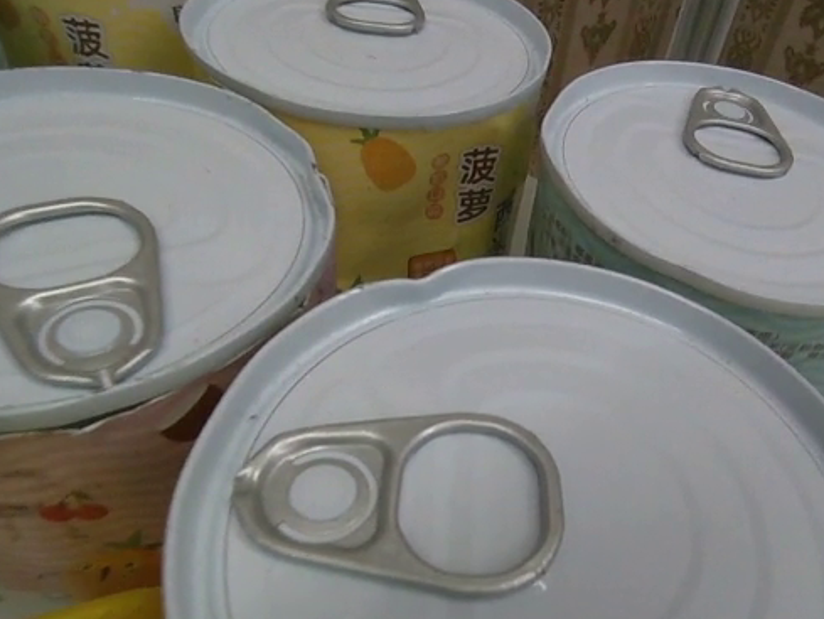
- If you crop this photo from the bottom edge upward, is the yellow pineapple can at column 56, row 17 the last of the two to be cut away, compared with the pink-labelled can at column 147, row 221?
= yes
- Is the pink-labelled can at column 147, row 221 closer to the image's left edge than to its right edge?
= yes
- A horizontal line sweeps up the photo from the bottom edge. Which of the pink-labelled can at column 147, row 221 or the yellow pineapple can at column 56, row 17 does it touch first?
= the pink-labelled can
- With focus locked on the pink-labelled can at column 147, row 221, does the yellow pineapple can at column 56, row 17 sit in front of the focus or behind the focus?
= behind the focus
